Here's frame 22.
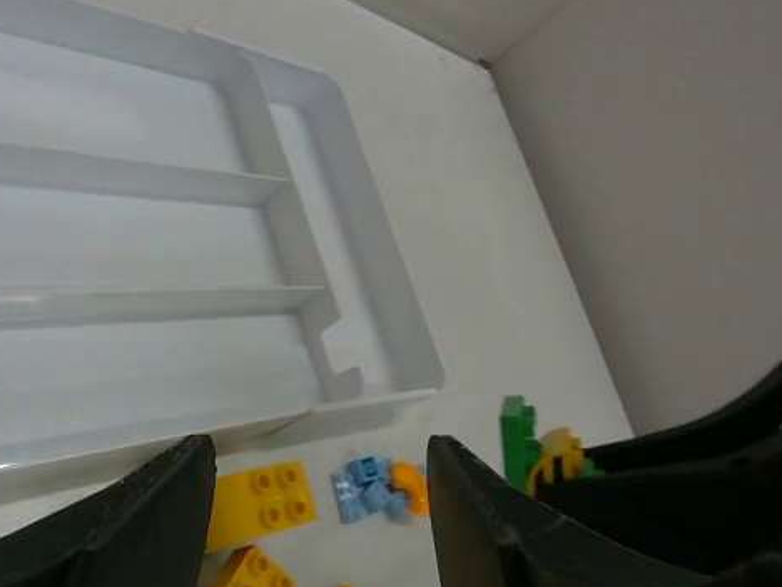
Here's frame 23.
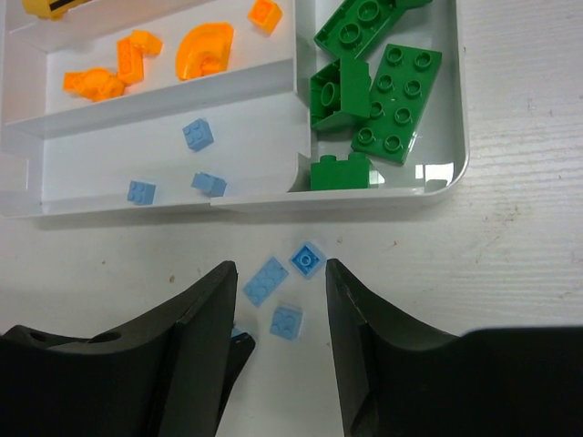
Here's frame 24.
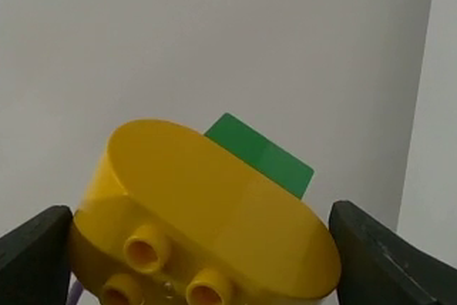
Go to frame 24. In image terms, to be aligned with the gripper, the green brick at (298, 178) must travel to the left.
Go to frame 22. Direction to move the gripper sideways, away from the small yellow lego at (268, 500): right.
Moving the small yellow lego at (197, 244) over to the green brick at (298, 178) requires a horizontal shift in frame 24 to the right.
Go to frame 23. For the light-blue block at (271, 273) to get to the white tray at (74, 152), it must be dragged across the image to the left.
